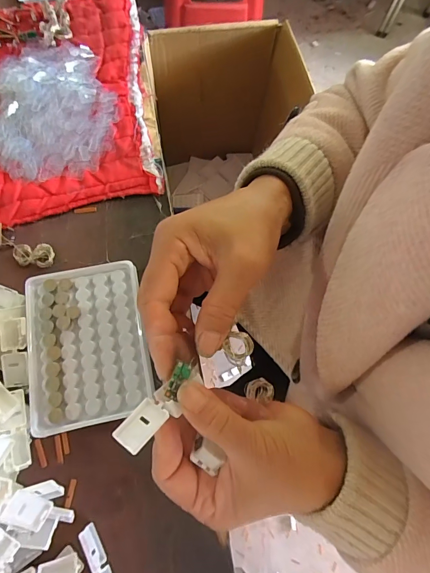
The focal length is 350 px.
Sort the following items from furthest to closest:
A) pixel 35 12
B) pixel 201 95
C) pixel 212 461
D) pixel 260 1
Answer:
pixel 260 1, pixel 201 95, pixel 35 12, pixel 212 461

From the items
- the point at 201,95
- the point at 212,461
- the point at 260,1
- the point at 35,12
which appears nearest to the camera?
the point at 212,461

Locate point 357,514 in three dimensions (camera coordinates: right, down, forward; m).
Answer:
(0.084, 0.134, 0.222)

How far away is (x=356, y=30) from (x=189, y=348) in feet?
5.880

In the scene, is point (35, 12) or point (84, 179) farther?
point (35, 12)

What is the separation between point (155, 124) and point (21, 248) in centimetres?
19.9

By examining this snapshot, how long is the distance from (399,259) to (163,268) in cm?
12.9

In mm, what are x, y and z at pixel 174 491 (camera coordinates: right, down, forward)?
(-24, 118, 214)

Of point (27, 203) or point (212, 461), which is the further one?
point (27, 203)

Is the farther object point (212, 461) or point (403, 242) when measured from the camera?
point (212, 461)

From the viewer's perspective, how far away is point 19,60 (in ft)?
1.277

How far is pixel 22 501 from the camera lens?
0.803ft

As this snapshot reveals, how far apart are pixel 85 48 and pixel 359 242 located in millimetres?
403

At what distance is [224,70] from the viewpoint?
2.723ft

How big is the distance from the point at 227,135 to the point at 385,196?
37.87 inches

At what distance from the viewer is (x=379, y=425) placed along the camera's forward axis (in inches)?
9.75

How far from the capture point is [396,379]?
22.6cm

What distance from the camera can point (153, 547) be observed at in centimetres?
27.6

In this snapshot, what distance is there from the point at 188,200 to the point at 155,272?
89.6cm

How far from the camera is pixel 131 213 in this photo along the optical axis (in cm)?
35.6

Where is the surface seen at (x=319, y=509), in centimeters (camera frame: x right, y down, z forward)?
(6.2, 13.2, 22.2)

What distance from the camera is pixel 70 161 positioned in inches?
14.16

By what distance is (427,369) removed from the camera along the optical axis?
0.207m
